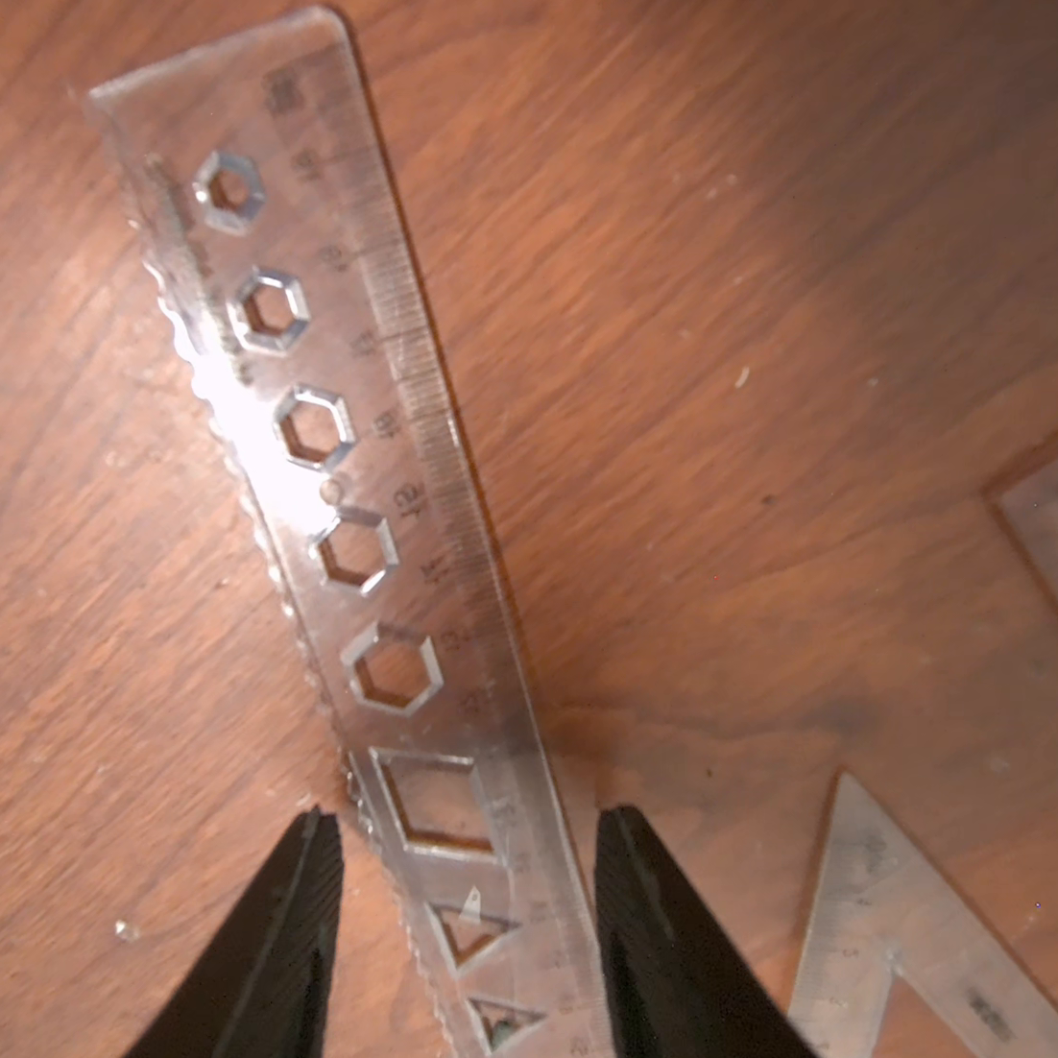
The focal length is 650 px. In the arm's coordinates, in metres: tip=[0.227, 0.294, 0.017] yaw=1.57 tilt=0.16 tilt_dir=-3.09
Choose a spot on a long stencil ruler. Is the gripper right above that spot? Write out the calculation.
Long stencil ruler: at (244, 143)
Where the gripper would land: (485, 812)
Gap right in the image ≈ -0.029 m
Gap up in the image ≈ 0.090 m
Image right, in the arm's axes = (cos(yaw), sin(yaw)) = (cos(1.57), sin(1.57)) = (0.001, 1.000)
Image up, in the arm's axes = (-sin(yaw), cos(yaw)) = (-1.000, 0.001)
Move = gap right · image right + gap up · image up = -0.029 · (0.001, 1.000) + 0.090 · (-1.000, 0.001) = (-0.090, -0.029) m
Target = tip + move = (0.227, 0.294) + (-0.090, -0.029) = (0.137, 0.265) m
Distance to move = √((-0.090)² + (-0.029)²) = 0.095 m
Lined up (within 0.02 m)? 0.095 ≥ 0.02, so no
